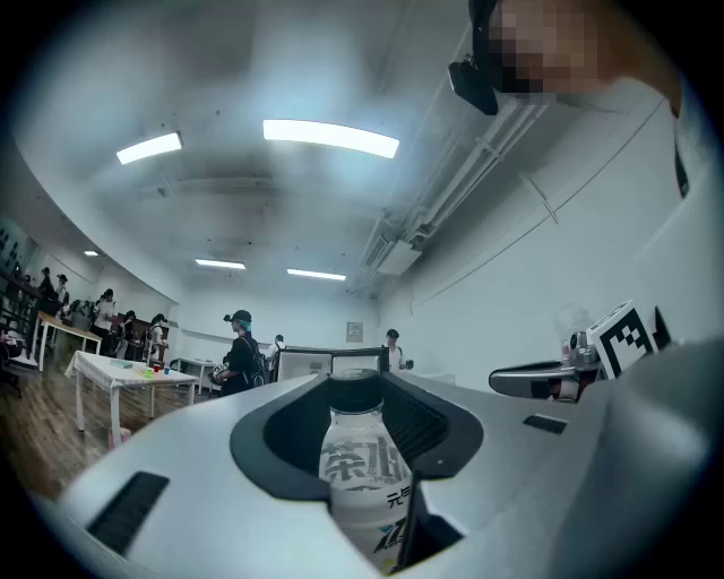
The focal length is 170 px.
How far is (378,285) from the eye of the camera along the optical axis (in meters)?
4.804

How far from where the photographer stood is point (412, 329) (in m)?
3.184

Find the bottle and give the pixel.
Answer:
(359,475)

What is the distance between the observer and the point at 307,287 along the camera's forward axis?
15.532 ft

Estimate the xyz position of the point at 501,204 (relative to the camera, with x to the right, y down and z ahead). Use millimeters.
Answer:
(1598, -975, 1496)

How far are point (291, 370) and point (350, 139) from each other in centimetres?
193.2

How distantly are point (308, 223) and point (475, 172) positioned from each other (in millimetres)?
2675

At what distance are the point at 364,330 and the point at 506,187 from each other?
4484mm

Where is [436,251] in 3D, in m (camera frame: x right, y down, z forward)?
(1.267, -0.644, 2.715)

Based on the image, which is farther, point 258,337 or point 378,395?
point 258,337

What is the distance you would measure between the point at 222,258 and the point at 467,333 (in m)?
5.216

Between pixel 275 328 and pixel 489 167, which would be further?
pixel 275 328

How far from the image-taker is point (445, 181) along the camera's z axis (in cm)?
200.7

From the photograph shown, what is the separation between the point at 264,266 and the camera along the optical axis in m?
3.951

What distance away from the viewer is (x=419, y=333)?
2.961m

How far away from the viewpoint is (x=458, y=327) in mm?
2083

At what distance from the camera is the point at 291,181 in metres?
2.078

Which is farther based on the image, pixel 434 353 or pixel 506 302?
pixel 434 353
